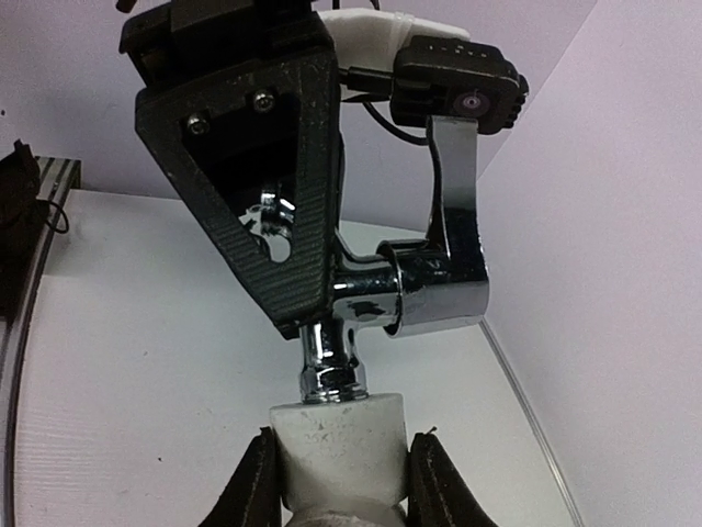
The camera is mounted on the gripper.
1. How far from the camera would you say the white fitting at (x=335, y=450) is in m?
0.082 m
2. what depth is the surface at (x=298, y=333) at
Report lengths in m.
0.103 m
3. Which one is more in the foreground, the surface at (x=539, y=503) or the surface at (x=588, y=202)?
The surface at (x=539, y=503)
4. which one is more distant the surface at (x=33, y=242) or the surface at (x=27, y=349)
The surface at (x=33, y=242)
5. Tell me whether the surface at (x=504, y=191) is closer to the camera than the surface at (x=273, y=123).
No
